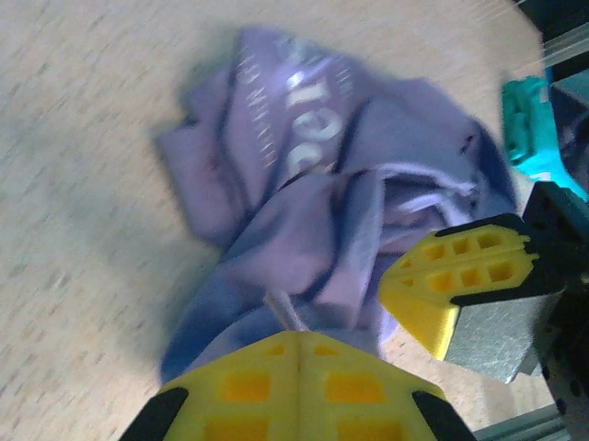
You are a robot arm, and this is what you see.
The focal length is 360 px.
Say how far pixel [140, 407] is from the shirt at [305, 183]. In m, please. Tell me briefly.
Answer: A straight line from pixel [140, 407] to the shirt at [305, 183] would be 0.165 m long.
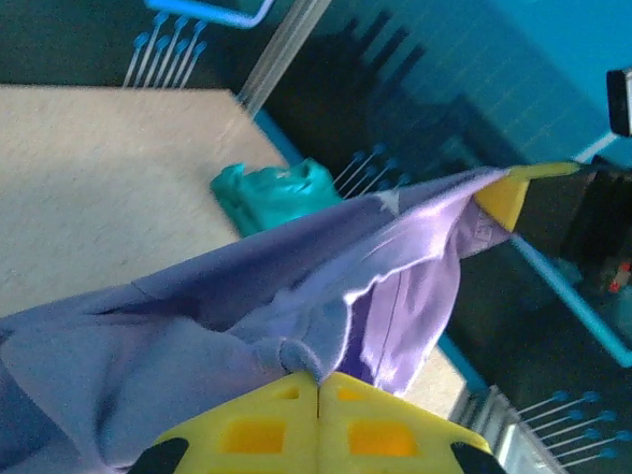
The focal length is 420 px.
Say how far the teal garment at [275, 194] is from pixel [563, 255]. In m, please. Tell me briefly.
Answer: A straight line from the teal garment at [275, 194] to pixel [563, 255] would be 0.425 m long.
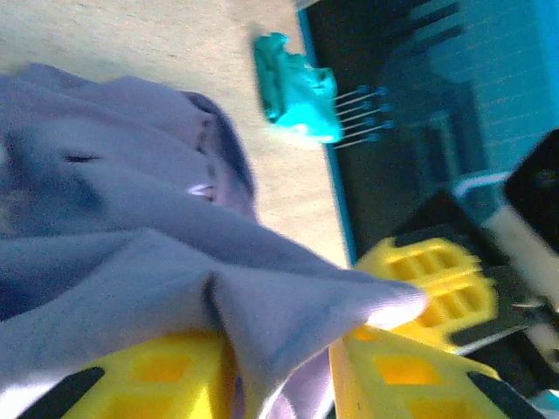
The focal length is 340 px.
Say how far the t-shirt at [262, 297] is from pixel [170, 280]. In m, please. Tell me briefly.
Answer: A straight line from the t-shirt at [262, 297] to pixel [170, 280] would be 0.023 m long.
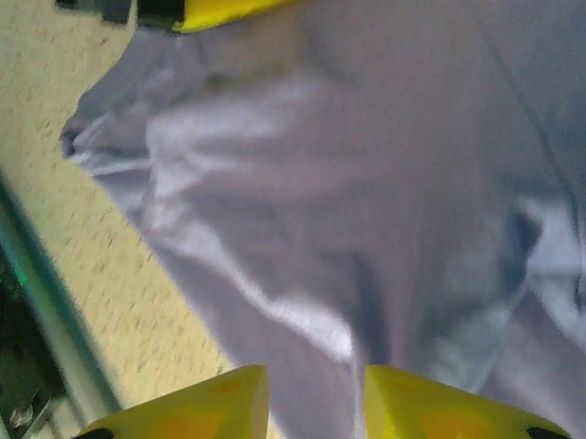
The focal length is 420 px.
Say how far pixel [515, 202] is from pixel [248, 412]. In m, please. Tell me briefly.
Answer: A straight line from pixel [515, 202] to pixel [248, 412] would be 0.113 m long.
